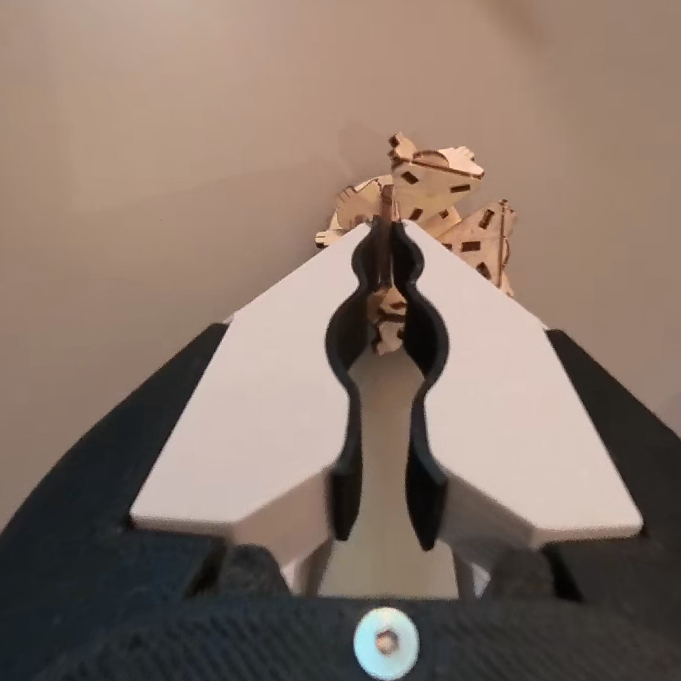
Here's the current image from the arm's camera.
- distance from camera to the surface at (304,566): 18.1 centimetres
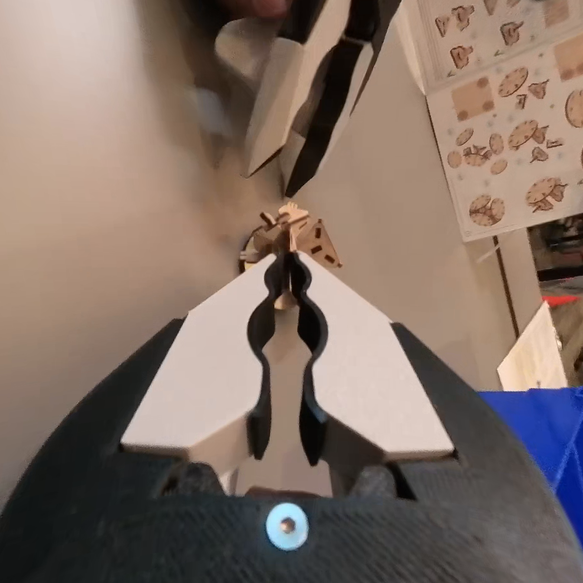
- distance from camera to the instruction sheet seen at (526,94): 36.8 centimetres
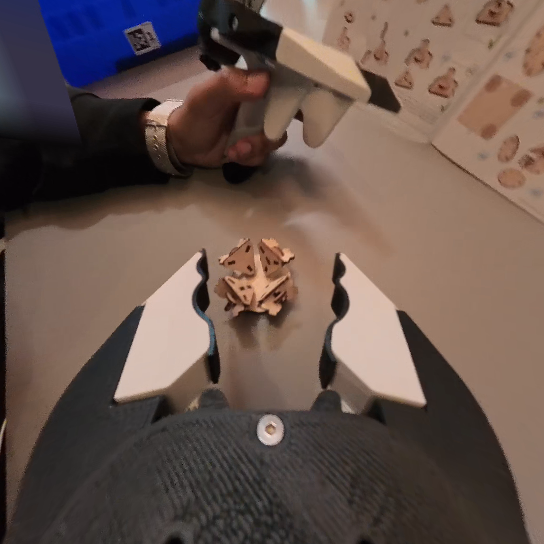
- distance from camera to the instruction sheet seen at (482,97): 20.1 centimetres
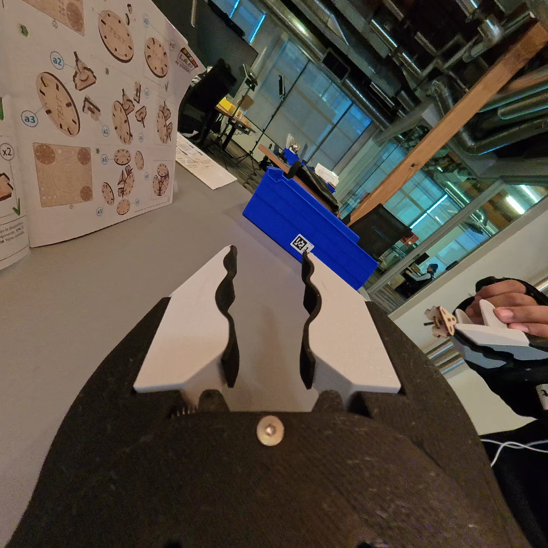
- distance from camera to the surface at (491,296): 28.7 centimetres
